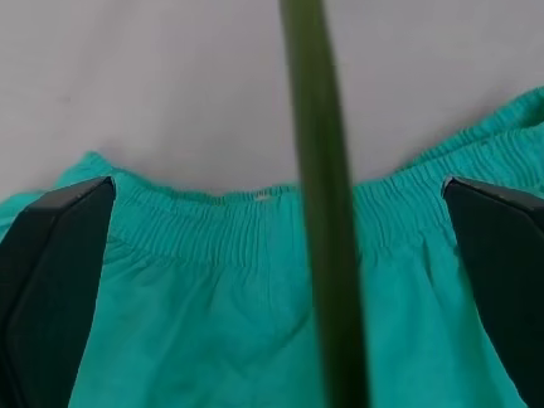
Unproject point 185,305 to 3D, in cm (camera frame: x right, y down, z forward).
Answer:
(-3.2, 3.8, 18.6)

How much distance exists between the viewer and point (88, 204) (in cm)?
8.7

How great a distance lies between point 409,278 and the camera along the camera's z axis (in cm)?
18.8

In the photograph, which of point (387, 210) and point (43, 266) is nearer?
point (43, 266)

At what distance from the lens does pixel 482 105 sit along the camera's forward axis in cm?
22.9

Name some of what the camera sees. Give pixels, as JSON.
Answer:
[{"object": "hanger wire", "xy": [314, 180]}]

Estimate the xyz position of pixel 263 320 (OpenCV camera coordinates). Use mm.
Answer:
(-3, 42, 184)

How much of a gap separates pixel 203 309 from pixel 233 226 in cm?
3.3

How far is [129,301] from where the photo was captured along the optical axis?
0.606ft

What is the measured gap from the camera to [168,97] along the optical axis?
0.228 meters

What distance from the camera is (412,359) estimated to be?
18.2 cm

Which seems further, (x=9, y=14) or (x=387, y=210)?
(x=9, y=14)

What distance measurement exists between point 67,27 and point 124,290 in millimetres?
145

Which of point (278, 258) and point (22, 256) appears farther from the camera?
point (278, 258)

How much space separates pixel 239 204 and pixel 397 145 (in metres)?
0.076

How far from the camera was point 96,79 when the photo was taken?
0.232 metres

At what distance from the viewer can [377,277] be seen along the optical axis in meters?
0.188

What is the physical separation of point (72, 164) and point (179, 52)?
0.075 metres
